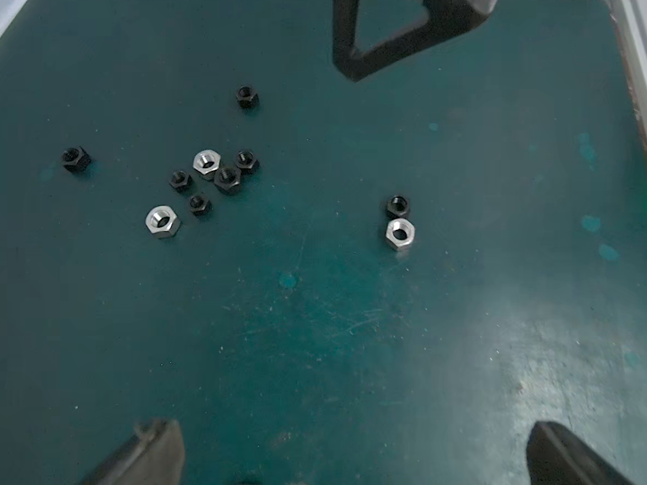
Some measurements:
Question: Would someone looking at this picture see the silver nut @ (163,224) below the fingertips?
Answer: no

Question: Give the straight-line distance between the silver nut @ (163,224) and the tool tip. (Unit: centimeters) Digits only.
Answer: 29.1

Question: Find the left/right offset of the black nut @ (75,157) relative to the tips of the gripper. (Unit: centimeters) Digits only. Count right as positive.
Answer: -26.0

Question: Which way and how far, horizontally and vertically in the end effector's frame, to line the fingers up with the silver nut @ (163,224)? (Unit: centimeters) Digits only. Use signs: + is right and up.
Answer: (-16.7, -5.2)

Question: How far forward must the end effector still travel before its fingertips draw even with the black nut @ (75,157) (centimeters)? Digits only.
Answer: 27.5

